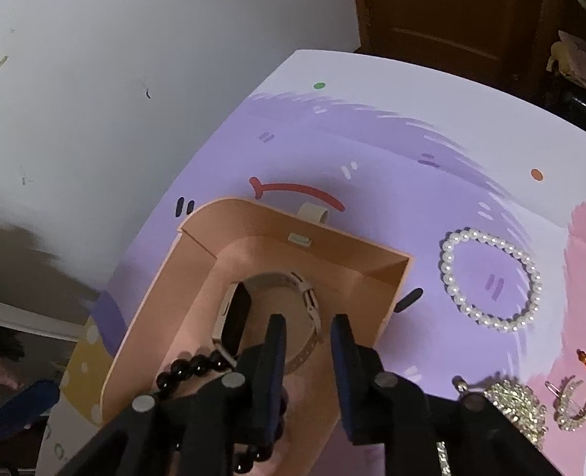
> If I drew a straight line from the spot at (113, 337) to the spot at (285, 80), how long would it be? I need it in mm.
314 mm.
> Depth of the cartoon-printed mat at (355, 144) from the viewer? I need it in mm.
236 mm.
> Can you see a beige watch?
Yes.
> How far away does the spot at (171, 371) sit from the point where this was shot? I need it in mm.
170 mm.
